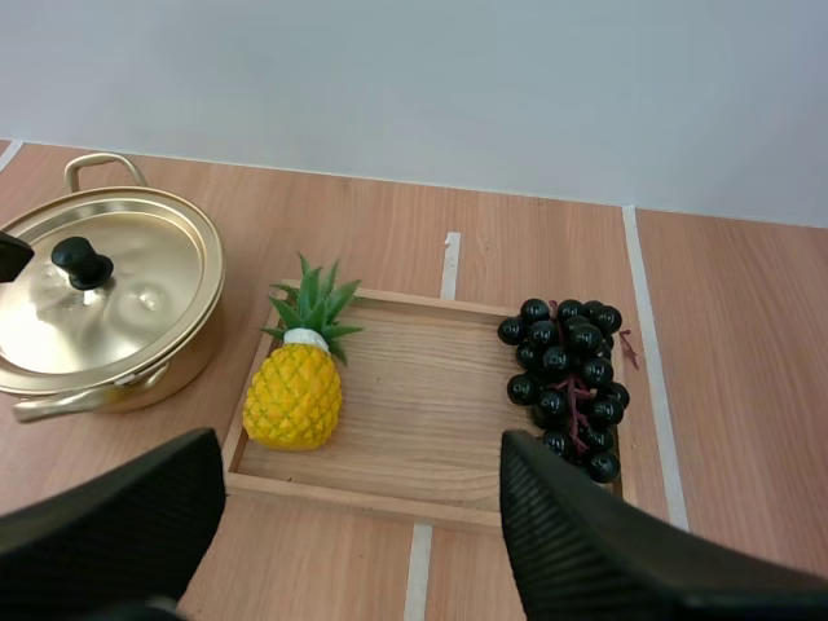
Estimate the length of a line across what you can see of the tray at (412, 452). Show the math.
Actual size ≈ 15.9 cm
Opposite edges: (369, 513), (403, 296)
Apparent size = √((403 − 369)² + (513 − 296)²) = 220 px
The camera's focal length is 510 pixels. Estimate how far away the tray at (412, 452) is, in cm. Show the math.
Distance from the camera = focal length × actual size ÷ apparent size = 510 × 15.9 ÷ 220 = 36.9 cm
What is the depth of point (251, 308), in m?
0.407
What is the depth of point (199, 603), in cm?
29.3
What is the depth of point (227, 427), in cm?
35.2
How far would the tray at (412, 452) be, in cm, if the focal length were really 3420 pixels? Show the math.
Distance from the camera = focal length × actual size ÷ apparent size = 3420 × 15.9 ÷ 220 = 247.2 cm
